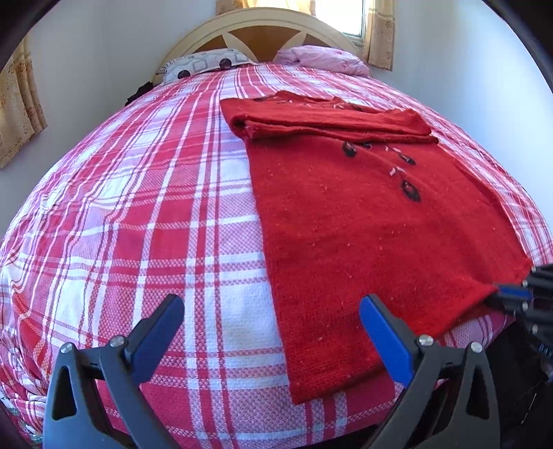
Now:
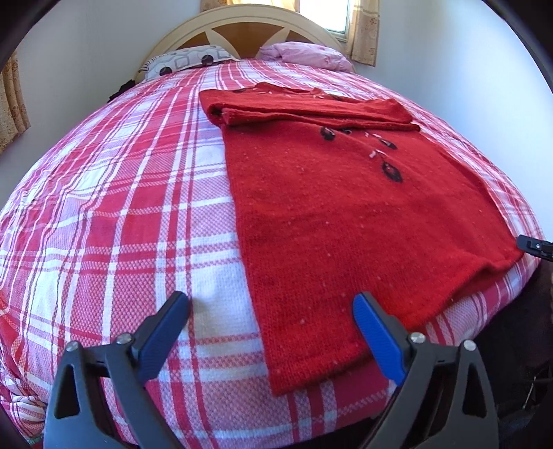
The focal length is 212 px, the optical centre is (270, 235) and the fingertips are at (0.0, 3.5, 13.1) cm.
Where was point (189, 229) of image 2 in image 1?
[217, 247]
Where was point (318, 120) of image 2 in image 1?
[339, 134]
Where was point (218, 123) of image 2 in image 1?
[241, 135]
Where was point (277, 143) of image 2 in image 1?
[301, 160]
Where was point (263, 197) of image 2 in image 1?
[289, 217]
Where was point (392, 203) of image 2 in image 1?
[409, 224]
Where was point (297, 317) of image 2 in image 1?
[316, 335]
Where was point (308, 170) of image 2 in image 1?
[331, 188]
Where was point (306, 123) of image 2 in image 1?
[329, 138]
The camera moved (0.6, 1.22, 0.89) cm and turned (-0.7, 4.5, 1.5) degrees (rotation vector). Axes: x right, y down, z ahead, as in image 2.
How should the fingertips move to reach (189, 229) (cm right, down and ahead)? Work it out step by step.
Match in image 1: (217, 247)
Lens distortion: small
Without the rotation = (217, 247) rotated by (0.7, -4.5, -1.5) degrees = (199, 246)
Disparity in y = 246 − 229 = 17 px
Pixels from centre = 246 − 235 = 11 px
Depth = (focal length × move down − pixels from centre × move ahead) / disparity = (212 × 1.22 − 11 × 0.89) / 17 = (258.64 − 9.79) / 17 = 248.85 / 17 = 14.6 cm
Right of the camera ≈ -5.9 cm
Down from the camera ≈ -0.4 cm
Offset = (right, down, depth) − fingertips = (-5.9, -0.4, 14.6) − (0.0, 3.5, 13.1) = (-5.9, -3.9, 1.5) cm
Between the fingers? no
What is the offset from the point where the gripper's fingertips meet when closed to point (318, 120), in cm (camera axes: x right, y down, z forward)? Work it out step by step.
Match in image 1: (339, 134)
Lens distortion: too large to triangulate
Estimated depth ≈ 25.1 cm
Right of the camera ≈ 6.4 cm
Down from the camera ≈ -15.5 cm
Offset = (right, down, depth) − fingertips = (6.4, -15.5, 25.1) − (0.0, 3.5, 13.1) = (6.4, -19.0, 12.0) cm
Between the fingers? no
